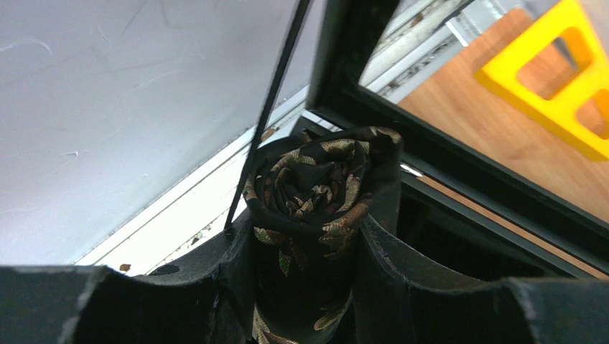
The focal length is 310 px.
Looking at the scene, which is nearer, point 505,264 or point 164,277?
point 164,277

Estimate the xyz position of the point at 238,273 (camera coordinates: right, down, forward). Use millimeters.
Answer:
(-21, 29, 91)

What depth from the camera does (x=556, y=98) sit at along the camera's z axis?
24.3 centimetres

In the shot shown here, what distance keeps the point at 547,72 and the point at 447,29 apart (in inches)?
3.59

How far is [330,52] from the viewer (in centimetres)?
11.6

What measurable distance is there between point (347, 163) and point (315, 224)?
1.47 inches

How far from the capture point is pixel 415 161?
0.170 m

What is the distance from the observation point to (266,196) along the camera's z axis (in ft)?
0.387

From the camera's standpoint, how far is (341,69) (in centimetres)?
13.1

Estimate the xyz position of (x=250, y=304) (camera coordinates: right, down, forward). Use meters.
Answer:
(-0.022, 0.047, 0.112)

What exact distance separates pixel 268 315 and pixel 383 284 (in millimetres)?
66

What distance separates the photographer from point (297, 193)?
124 millimetres

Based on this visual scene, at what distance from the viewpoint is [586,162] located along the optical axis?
0.842 feet

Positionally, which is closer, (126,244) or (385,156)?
(385,156)

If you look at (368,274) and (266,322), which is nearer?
(368,274)

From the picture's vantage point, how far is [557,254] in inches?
6.94

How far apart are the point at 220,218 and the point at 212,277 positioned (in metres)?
0.220
